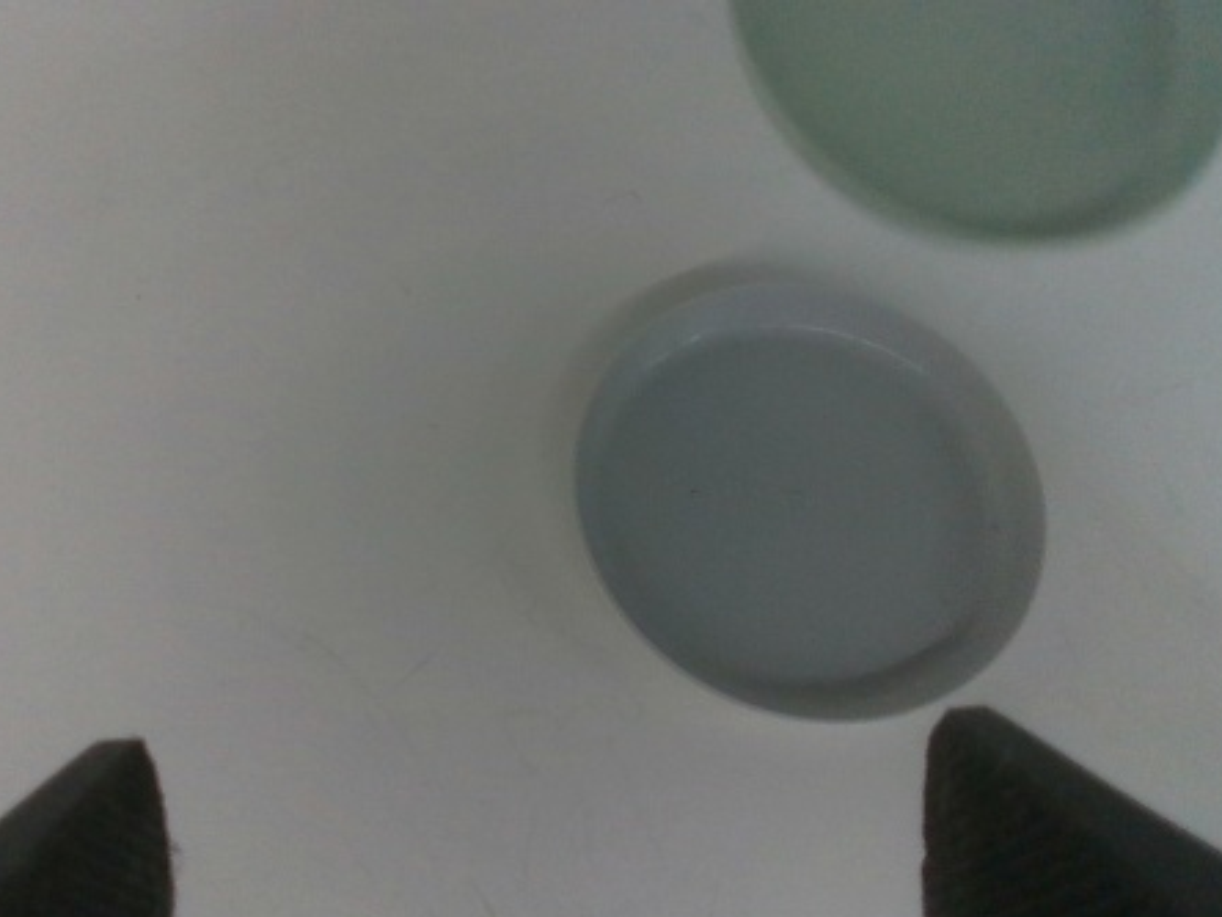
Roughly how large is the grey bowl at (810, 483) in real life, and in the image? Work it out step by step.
Real size ≈ 19.2 cm
Edge pixels: (585, 428), (1037, 579)
Size in the image = √((1037 − 585)² + (579 − 428)²) = 477 px
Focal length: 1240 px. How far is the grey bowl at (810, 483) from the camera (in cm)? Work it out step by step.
Depth = focal length × real size / size in the image = 1240 × 19.2 / 477 = 49.9 cm
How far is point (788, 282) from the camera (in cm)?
55.9
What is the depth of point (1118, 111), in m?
0.62
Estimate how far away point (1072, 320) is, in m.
0.57
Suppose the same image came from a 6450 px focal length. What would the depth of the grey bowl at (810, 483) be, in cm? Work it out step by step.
Depth = focal length × real size / size in the image = 6450 × 19.2 / 477 = 259.6 cm
